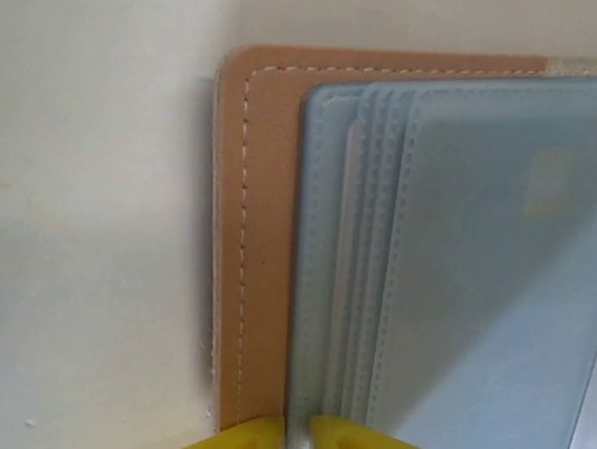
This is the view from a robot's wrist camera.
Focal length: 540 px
### Is pixel (509, 21) more remote from the camera than pixel (231, 0)? Write 1 for yes and 0 for no.
1

### Pixel (560, 367) — depth?
I'd say 11.9 centimetres.

### Distance of pixel (183, 184) from camera < 3 centimetres? Write 1 for yes and 0 for no.
0

### From the camera, how far is pixel (382, 66)?
Its depth is about 8.3 centimetres.

### depth of pixel (236, 225)
It's 7.7 centimetres away.

### Guess how far pixel (283, 88) is from the lens.
That's 7.5 centimetres.

